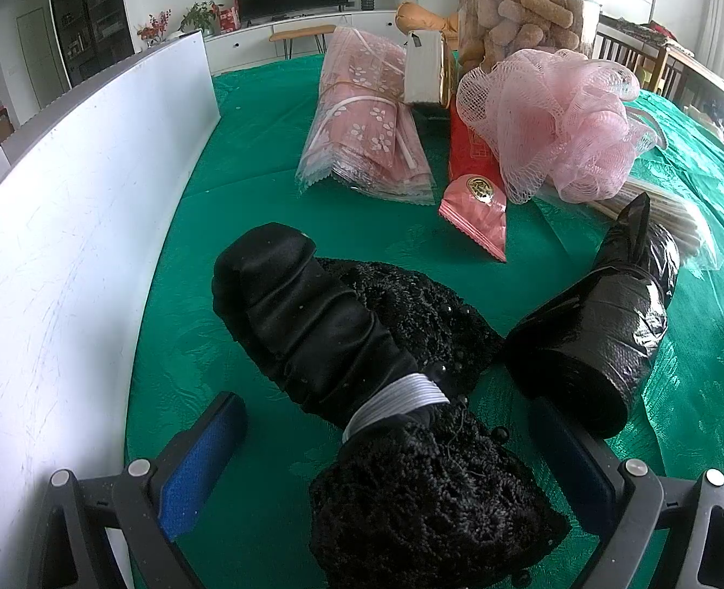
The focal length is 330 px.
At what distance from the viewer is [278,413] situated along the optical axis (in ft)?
0.387

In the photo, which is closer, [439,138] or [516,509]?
[516,509]

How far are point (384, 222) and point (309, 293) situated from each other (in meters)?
0.093

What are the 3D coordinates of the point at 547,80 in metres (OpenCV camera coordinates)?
(0.087, -0.105, 0.119)

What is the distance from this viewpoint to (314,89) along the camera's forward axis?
12.06 inches

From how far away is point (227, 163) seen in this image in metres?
0.222

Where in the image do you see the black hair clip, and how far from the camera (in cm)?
[358,377], 8.5 cm

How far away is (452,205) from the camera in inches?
5.97

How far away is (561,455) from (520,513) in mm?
33

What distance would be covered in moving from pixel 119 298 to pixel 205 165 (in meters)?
0.137

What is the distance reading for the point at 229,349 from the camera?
0.444ft

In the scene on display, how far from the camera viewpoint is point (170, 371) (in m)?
0.131

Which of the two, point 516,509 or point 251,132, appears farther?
point 251,132

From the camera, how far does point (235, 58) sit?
2.028m

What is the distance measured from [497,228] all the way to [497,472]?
0.118 m

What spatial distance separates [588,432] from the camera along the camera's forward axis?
7.8 cm

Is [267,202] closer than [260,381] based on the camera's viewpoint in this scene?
No

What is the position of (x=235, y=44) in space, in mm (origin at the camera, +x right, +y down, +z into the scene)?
(-1031, -1938, 1939)
